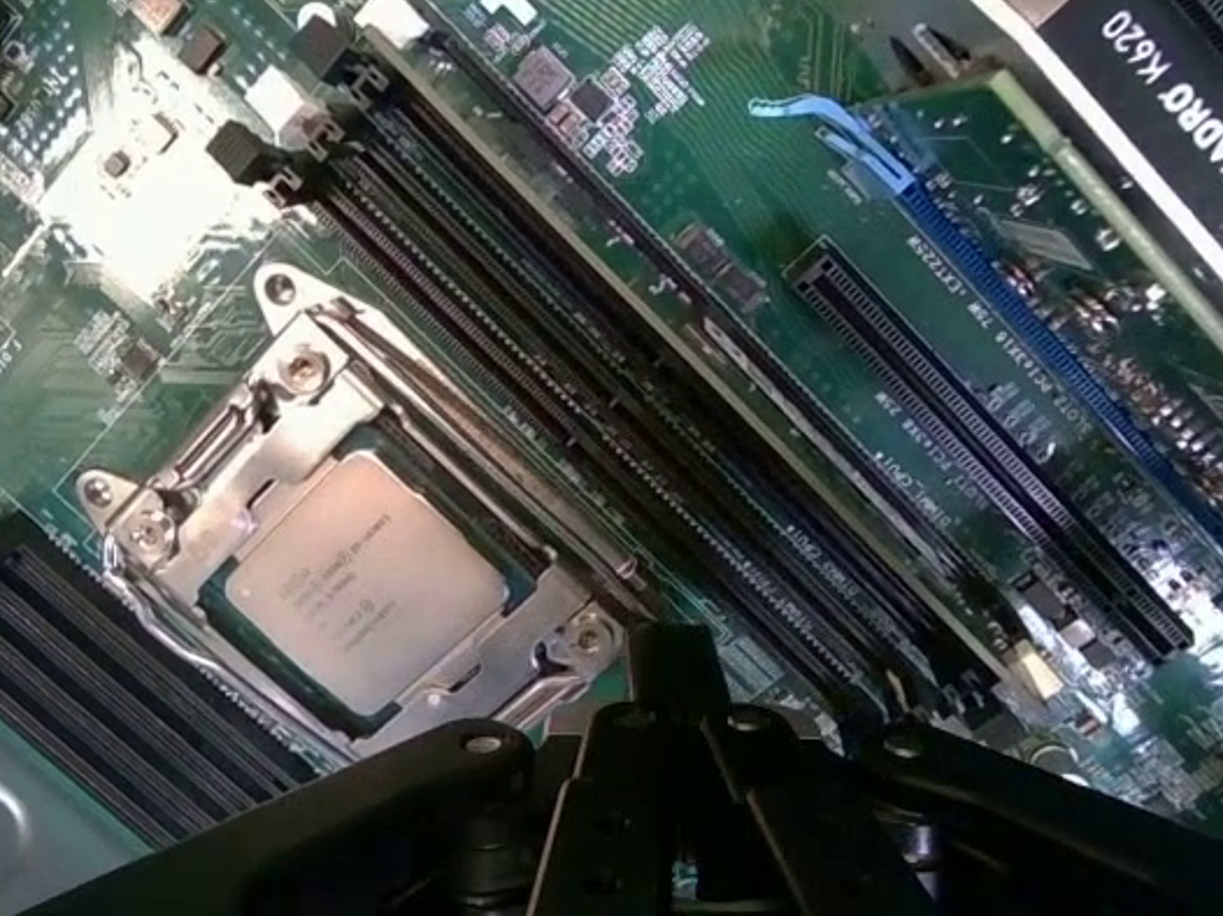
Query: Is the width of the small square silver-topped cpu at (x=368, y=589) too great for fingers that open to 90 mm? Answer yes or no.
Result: no
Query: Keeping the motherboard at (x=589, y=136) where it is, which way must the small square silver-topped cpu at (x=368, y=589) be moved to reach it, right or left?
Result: right
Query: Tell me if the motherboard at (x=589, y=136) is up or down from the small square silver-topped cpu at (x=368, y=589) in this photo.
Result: up
